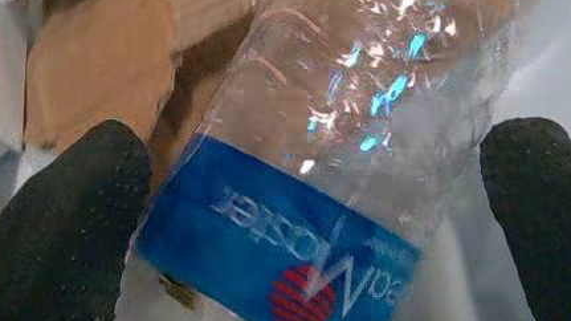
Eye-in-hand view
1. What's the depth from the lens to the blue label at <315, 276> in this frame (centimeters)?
8.8
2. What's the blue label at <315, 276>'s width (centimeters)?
2.3
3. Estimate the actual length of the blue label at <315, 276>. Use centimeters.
4.6
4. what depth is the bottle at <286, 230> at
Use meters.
0.087
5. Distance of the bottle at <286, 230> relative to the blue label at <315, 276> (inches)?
0.4
